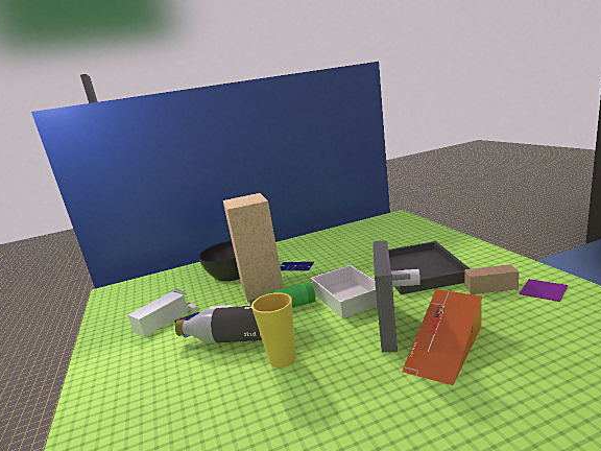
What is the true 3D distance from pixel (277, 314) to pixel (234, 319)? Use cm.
14
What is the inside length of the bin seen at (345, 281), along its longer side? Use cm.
13
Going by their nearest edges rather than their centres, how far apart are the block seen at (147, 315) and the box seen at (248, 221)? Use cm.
13
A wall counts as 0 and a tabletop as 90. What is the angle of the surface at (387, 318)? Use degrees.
0
